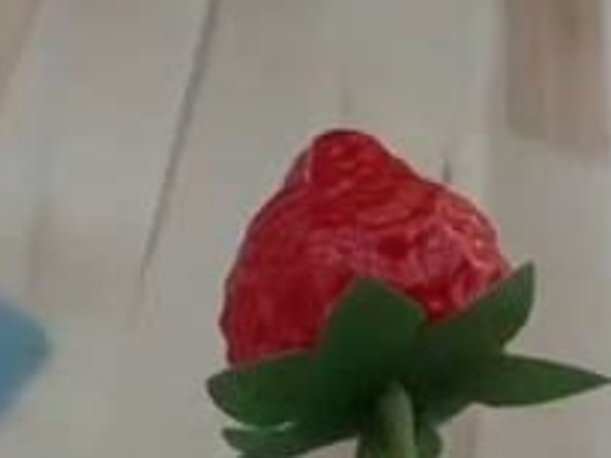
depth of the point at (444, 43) about 31.5 centimeters
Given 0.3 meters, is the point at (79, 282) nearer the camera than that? yes
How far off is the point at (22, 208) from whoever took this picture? about 23.4 centimeters
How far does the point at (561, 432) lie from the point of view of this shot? about 24.4 centimeters
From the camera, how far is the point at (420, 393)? about 9.9 centimeters
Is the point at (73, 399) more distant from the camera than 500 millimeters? no
